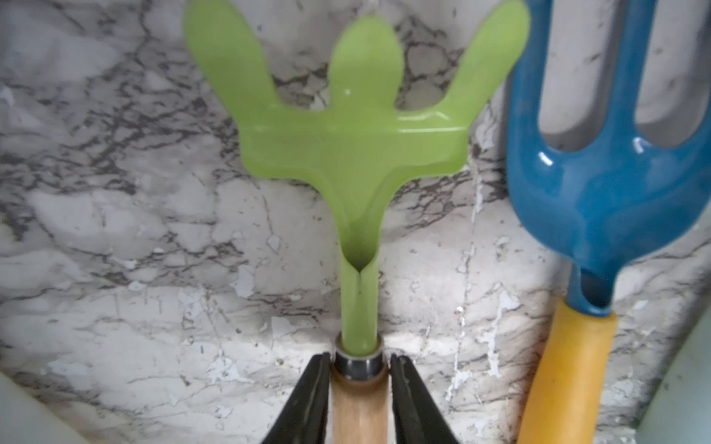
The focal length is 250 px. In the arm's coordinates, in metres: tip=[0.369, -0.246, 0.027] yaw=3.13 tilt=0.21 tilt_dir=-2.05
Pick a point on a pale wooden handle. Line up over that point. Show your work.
Pale wooden handle: pixel (359, 410)
Spot straight below the gripper: (358, 366)
Offset right in the image ≈ -0.001 m
Offset up in the image ≈ -0.006 m
Image right, in the arm's axes = (cos(yaw), sin(yaw)) = (cos(3.13), sin(3.13)) = (-1.000, 0.012)
Image up, in the arm's axes = (-sin(yaw), cos(yaw)) = (-0.012, -1.000)
Move = offset right · image right + offset up · image up = -0.001 · (-1.000, 0.012) + (-0.006) · (-0.012, -1.000) = (0.001, 0.006) m
Target = tip + move = (0.369, -0.246) + (0.001, 0.006) = (0.370, -0.240) m
Length of the move = √(0.001² + 0.006²) = 0.006 m
Lined up already (within 0.02 m)? 0.006 < 0.02, so yes
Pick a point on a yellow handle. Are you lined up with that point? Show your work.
Yellow handle: pixel (566, 389)
Spot straight below the gripper: (358, 366)
Offset right in the image ≈ 0.079 m
Offset up in the image ≈ -0.008 m
Image right, in the arm's axes = (cos(yaw), sin(yaw)) = (cos(3.13), sin(3.13)) = (-1.000, 0.012)
Image up, in the arm's axes = (-sin(yaw), cos(yaw)) = (-0.012, -1.000)
Move = offset right · image right + offset up · image up = 0.079 · (-1.000, 0.012) + (-0.008) · (-0.012, -1.000) = (-0.079, 0.009) m
Target = tip + move = (0.369, -0.246) + (-0.079, 0.009) = (0.290, -0.237) m
Length of the move = √((-0.079)² + 0.009²) = 0.080 m
Lined up (within 0.02 m)? 0.080 ≥ 0.02, so no
